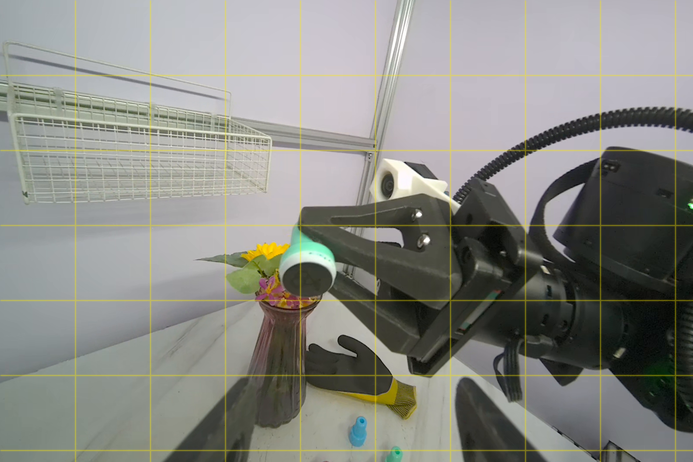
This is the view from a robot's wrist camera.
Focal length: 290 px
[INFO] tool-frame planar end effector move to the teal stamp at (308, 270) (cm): 2.3 to the left, 1.3 up
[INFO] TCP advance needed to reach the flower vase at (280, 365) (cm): 24.1
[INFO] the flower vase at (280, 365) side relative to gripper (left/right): left
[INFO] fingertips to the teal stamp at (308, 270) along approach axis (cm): 4.8
